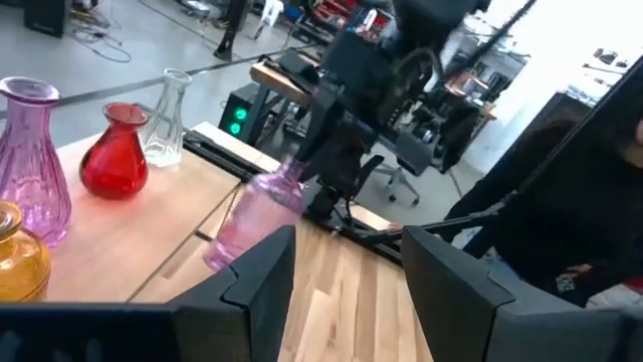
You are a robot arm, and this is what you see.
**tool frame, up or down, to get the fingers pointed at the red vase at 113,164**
down

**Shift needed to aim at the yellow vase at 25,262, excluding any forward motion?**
181 mm to the left and 50 mm down

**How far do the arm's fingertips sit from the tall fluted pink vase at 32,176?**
293 mm

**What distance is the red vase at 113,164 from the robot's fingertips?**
346 mm

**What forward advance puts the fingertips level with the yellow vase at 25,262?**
61 mm

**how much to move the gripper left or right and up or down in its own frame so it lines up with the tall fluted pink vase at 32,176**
249 mm to the left and 29 mm down

